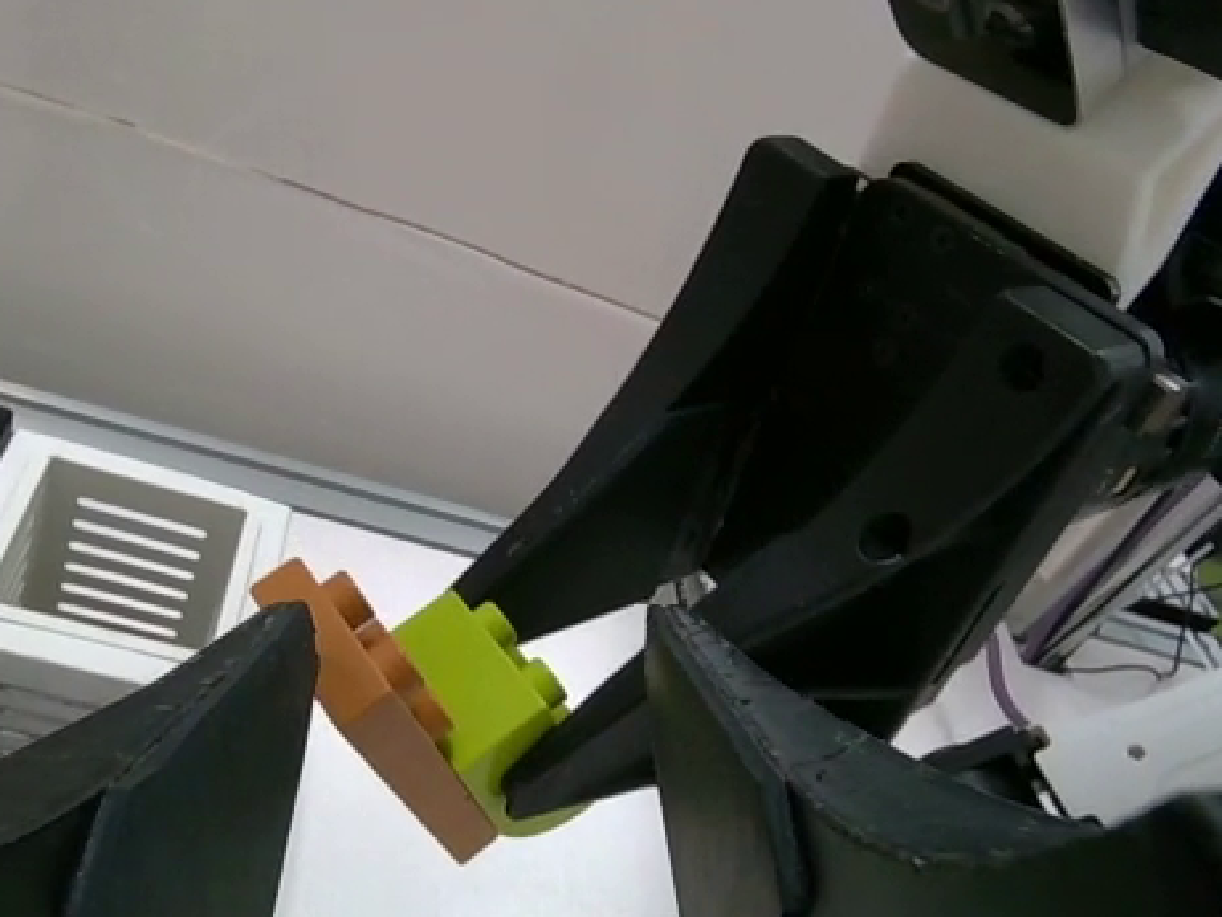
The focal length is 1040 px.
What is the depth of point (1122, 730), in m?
0.436
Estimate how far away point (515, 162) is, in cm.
57.0
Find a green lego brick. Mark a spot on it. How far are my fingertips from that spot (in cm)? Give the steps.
Where the fingertips would meet: at (473, 626), depth ≈ 14.9 cm
Green lego brick: at (502, 698), depth ≈ 17.8 cm
Forward = object depth - fingertip depth = 17.8 - 14.9 = 2.9 cm
Right of the fingertips ≈ 0.4 cm
Down from the fingertips ≈ 1.6 cm
Total distance = √(forward² + right² + down²) = √(2.9² + 0.4² + 1.6²) = 3.3 cm
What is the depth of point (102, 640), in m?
0.338
